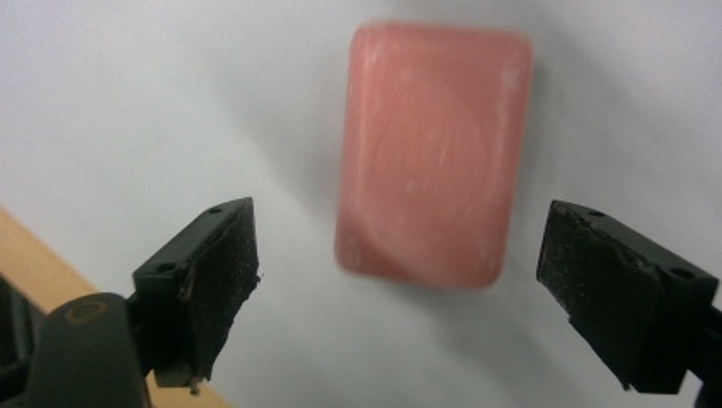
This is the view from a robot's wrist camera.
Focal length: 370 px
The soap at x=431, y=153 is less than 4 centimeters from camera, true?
no

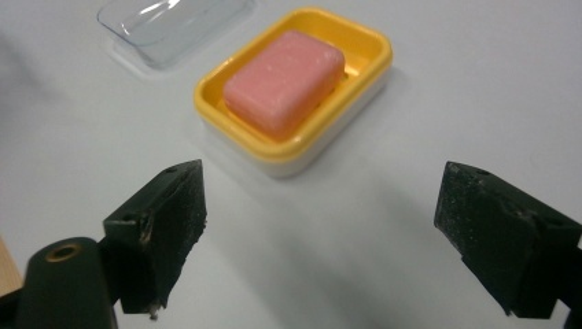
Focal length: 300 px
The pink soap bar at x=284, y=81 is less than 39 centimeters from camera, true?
yes

